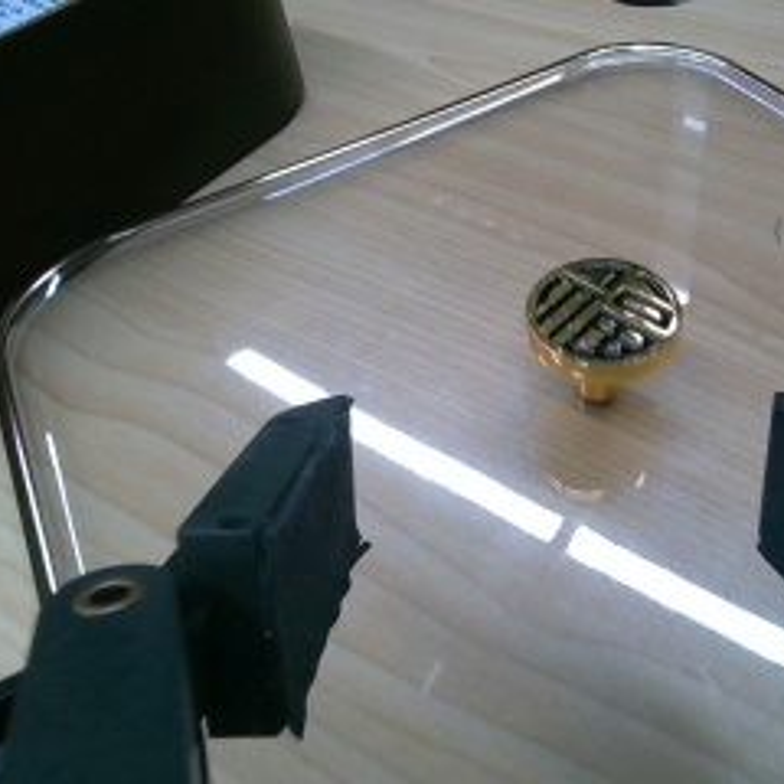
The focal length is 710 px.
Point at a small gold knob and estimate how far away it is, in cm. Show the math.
Position in the image: (602, 311)
Edge pixels: (539, 361), (664, 283)
Apparent span = √((664 - 539)² + (361 - 283)²) = 147 px
Physical span ≈ 3.2 cm
Distance from the camera = focal length × physical span / apparent span = 710 × 3.2 / 147 = 15.5 cm
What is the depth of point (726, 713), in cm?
12.6
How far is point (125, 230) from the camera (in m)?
0.22
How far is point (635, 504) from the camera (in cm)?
15.2
